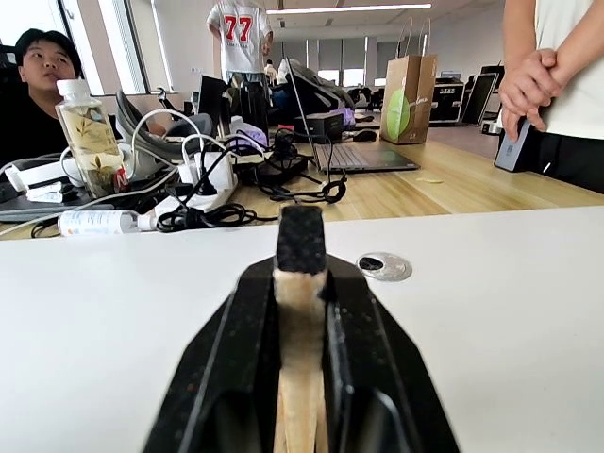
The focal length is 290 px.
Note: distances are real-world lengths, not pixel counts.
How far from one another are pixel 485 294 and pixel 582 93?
0.579 m

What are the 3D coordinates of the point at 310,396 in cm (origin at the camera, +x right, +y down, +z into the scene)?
(0.2, 4.8, 9.0)

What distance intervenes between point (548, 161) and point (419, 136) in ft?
1.591

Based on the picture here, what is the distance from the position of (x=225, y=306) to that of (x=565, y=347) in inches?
10.50

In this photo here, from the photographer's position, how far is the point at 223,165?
1.700 ft

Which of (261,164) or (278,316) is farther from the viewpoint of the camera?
(261,164)

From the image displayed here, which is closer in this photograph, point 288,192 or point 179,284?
point 179,284

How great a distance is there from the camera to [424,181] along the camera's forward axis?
2.084 feet

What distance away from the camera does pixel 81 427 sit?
17.1 cm

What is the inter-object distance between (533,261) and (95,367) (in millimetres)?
428

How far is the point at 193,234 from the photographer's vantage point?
1.337ft

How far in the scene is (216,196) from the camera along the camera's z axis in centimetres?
49.3

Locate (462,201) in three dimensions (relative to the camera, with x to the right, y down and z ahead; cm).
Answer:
(29.0, -7.6, 51.8)

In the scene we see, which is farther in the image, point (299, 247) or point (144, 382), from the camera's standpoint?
point (144, 382)

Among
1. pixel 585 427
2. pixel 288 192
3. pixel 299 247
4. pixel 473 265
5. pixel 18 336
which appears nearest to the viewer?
pixel 299 247

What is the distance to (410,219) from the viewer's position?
0.433 metres

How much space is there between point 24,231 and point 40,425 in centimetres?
41.6

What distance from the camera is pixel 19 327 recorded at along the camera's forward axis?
0.248m

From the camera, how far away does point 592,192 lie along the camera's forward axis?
1.748 ft

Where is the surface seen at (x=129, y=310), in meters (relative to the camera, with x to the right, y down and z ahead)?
(-0.159, 0.061, 0.266)

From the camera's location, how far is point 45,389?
19.4cm

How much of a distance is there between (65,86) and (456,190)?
697mm

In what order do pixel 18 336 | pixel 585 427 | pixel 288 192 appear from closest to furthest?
1. pixel 585 427
2. pixel 18 336
3. pixel 288 192
